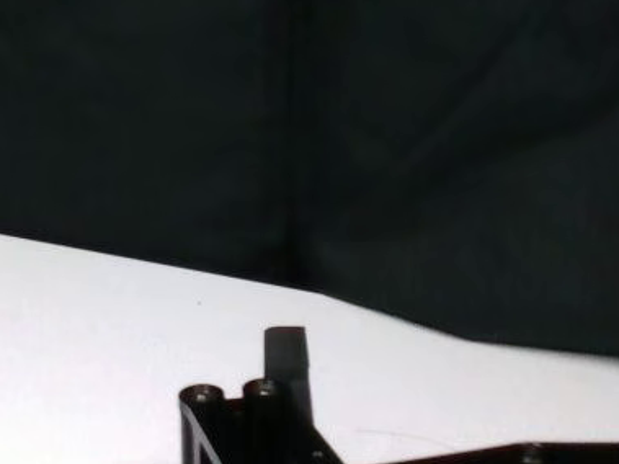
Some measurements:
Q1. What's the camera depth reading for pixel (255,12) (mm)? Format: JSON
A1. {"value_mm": 449}

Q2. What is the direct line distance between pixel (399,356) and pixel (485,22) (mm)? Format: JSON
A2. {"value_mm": 145}

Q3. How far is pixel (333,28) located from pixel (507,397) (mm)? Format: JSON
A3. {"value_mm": 173}

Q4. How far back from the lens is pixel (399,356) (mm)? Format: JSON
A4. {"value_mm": 429}

